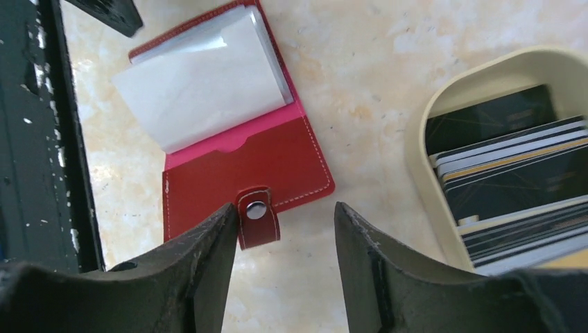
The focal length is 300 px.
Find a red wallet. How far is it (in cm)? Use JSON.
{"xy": [258, 163], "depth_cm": 18.1}
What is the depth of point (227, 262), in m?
0.123
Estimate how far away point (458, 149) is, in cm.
17.4
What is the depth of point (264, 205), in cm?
15.4
